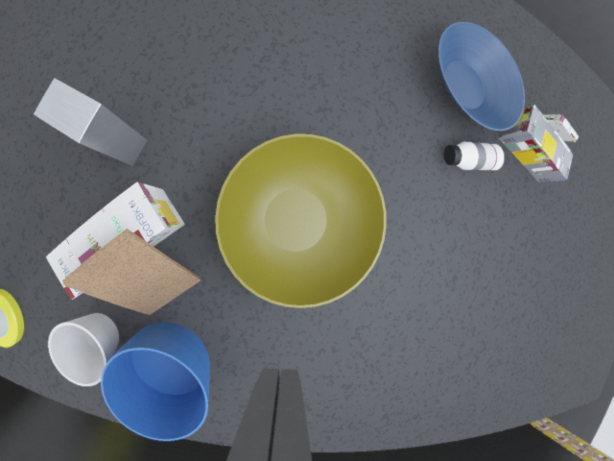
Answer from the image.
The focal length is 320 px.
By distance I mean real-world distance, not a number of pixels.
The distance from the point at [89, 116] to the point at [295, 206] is 261 mm.
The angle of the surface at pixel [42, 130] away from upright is 90°.
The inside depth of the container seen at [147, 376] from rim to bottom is 95 mm.
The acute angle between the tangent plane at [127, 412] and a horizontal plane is 88°.
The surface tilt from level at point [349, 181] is 54°.
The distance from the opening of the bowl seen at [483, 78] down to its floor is 54 mm.
